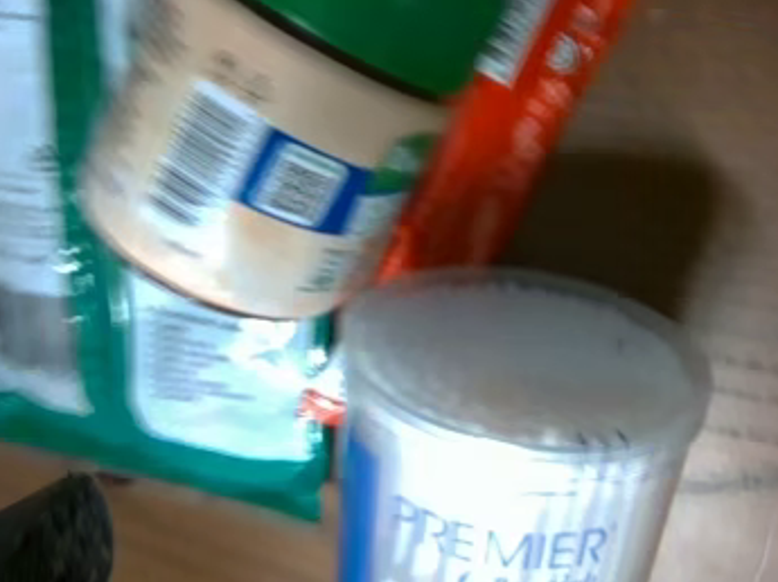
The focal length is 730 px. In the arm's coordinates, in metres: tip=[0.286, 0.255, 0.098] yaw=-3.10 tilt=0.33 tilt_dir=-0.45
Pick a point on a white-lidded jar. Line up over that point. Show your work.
White-lidded jar: pixel (531, 384)
Where the gripper would land: (549, 367)
Offset right in the picture ~ -0.003 m
Offset up in the picture ~ -0.003 m
Picture right, in the arm's axes = (cos(yaw), sin(yaw)) = (cos(-3.10), sin(-3.10)) = (-0.999, -0.042)
Picture up, in the arm's axes = (-sin(yaw), cos(yaw)) = (0.042, -0.999)
Move = offset right * picture right + offset up * picture up = -0.003 * (-0.999, -0.042) + (-0.003) * (0.042, -0.999) = (0.003, 0.003) m
Goal = tip + move = (0.286, 0.255) + (0.003, 0.003) = (0.289, 0.258) m
Distance to move = sqrt(0.003**2 + 0.003**2) = 0.004 m
Lined up to begin with (within 0.02 m)? 0.004 < 0.02, so yes
